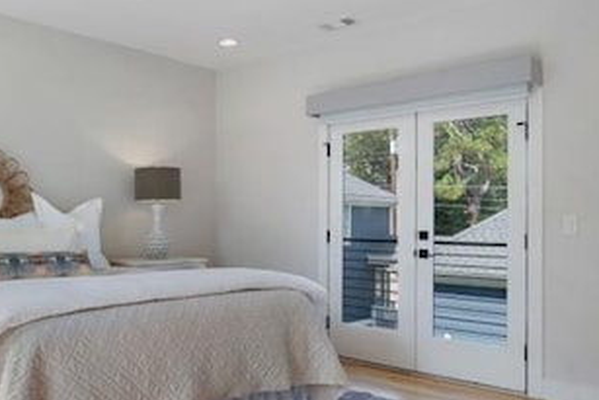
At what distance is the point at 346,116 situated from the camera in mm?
4760

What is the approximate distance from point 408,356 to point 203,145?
2.57 meters

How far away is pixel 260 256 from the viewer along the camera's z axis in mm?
5281

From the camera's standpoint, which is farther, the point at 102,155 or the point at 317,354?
the point at 102,155

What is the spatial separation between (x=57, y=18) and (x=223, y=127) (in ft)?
6.32

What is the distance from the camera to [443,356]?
429 centimetres

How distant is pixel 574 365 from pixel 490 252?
811 millimetres

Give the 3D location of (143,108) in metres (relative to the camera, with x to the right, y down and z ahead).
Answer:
(-1.34, -0.78, 4.96)

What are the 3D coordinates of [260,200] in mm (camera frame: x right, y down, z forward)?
(-369, 4, 5304)

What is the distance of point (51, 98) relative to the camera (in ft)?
13.9

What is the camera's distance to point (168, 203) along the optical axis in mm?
5167

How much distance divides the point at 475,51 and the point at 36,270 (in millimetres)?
3130

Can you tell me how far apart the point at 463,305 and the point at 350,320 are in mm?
928

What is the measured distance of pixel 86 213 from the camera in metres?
3.96

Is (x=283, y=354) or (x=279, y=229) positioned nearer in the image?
(x=283, y=354)

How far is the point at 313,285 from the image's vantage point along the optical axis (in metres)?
3.13

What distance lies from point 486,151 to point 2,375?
11.0 feet

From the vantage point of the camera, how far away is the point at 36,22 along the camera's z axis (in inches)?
162

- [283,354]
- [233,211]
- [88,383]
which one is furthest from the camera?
[233,211]

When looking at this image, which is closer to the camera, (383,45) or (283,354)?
(283,354)

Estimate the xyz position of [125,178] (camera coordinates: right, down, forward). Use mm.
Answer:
(-1453, -179, 4797)

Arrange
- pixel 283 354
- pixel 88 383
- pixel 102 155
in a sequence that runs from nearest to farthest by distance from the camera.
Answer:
pixel 88 383 < pixel 283 354 < pixel 102 155

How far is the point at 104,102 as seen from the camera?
4640 mm
